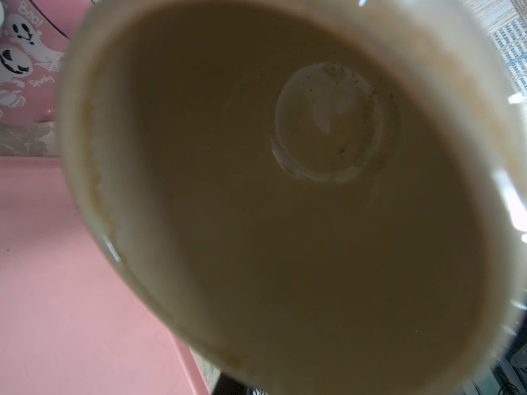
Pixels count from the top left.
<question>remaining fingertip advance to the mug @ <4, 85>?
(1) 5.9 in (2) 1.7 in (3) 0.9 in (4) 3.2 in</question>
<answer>(1) 5.9 in</answer>
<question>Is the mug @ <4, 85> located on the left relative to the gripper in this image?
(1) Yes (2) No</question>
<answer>(1) Yes</answer>
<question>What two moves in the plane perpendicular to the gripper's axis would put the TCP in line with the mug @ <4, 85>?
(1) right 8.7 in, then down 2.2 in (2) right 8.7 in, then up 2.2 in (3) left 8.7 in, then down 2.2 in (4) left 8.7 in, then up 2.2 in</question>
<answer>(4) left 8.7 in, then up 2.2 in</answer>
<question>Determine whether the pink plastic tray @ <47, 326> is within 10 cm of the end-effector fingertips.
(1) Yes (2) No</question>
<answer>(2) No</answer>
